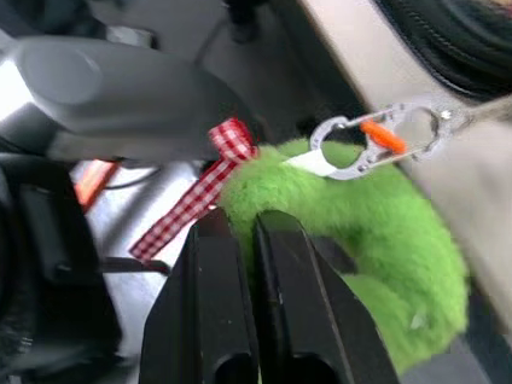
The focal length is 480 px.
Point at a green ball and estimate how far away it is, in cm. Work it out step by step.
Location: (380, 240)
Edge pixels: (242, 165), (467, 317)
Apparent size = √((467 - 242)² + (317 - 165)²) = 272 px
Actual size ≈ 5.9 cm
Depth = focal length × actual size / apparent size = 480 × 5.9 / 272 = 10.4 cm
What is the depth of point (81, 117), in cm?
30.3
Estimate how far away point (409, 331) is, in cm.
10.0
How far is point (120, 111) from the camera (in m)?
0.332
